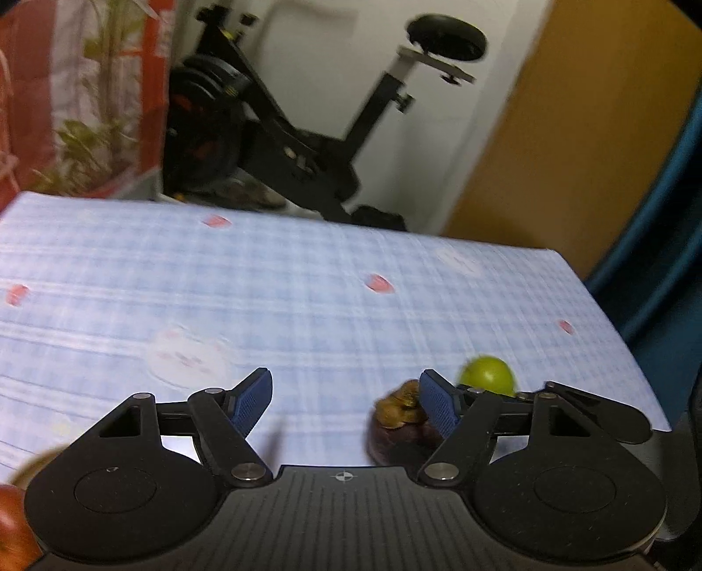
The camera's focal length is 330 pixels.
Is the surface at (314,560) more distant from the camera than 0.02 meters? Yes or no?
yes

